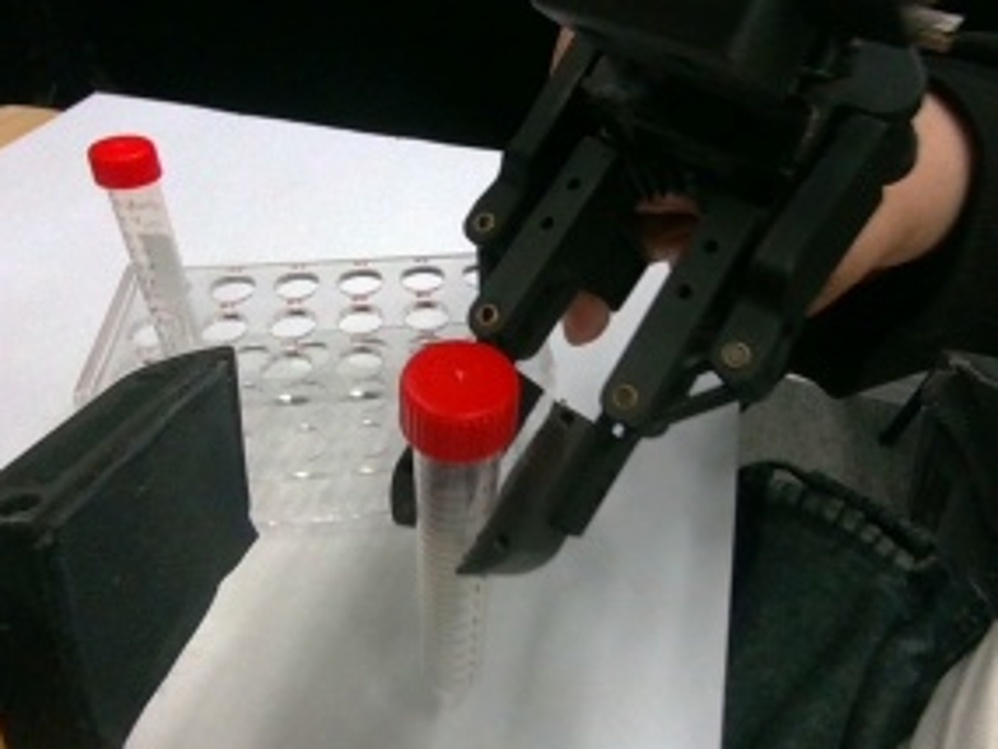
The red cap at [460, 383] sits 13 cm from the camera.
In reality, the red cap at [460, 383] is 2 cm wide.
